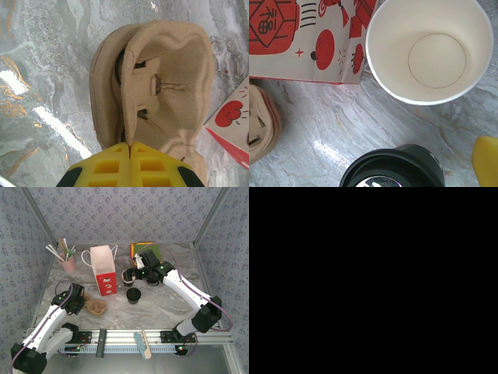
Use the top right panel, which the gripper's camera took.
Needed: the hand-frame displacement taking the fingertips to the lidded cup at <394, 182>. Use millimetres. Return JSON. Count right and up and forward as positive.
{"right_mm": 30, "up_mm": -81, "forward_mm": 48}
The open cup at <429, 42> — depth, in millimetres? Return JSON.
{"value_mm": 273}
